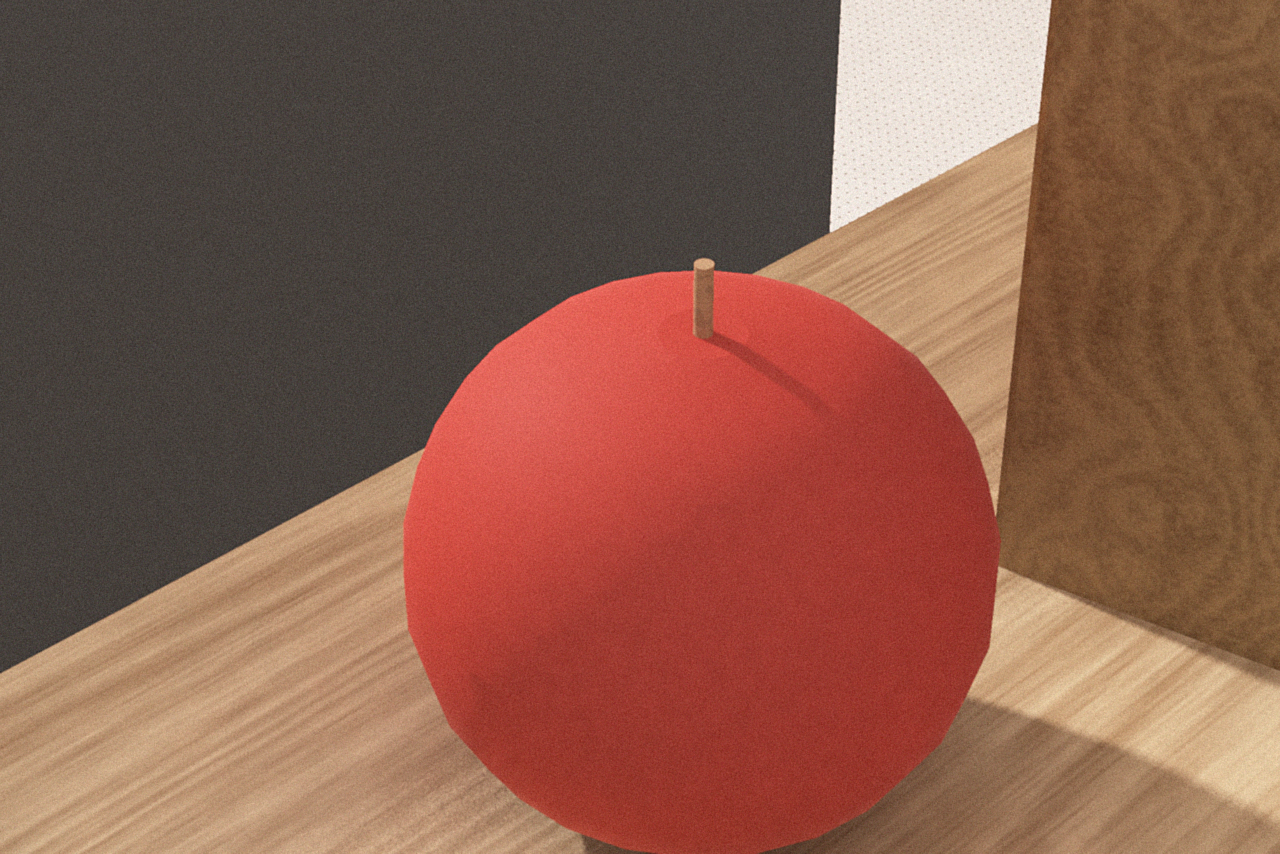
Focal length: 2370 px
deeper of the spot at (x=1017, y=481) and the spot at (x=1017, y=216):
The spot at (x=1017, y=216)
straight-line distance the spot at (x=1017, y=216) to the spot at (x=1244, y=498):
13 centimeters
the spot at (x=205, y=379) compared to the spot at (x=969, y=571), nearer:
The spot at (x=969, y=571)
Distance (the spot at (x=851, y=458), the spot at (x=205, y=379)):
45 centimeters
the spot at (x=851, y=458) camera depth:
29 centimeters
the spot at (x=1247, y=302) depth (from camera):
32 centimeters
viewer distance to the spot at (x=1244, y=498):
34 centimeters
